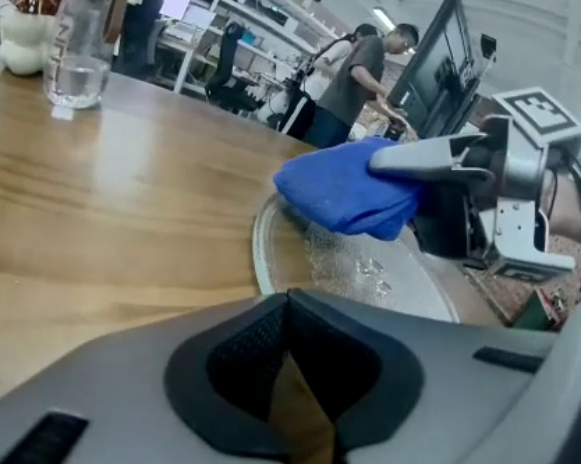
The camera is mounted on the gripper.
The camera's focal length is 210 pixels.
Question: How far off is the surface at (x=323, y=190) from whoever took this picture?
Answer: Around 0.179 m.

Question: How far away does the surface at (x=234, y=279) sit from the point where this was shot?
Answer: About 0.138 m.

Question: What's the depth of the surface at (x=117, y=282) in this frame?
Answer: Looks like 0.095 m.

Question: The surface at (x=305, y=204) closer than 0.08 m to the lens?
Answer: No.

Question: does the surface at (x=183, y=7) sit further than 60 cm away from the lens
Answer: Yes.

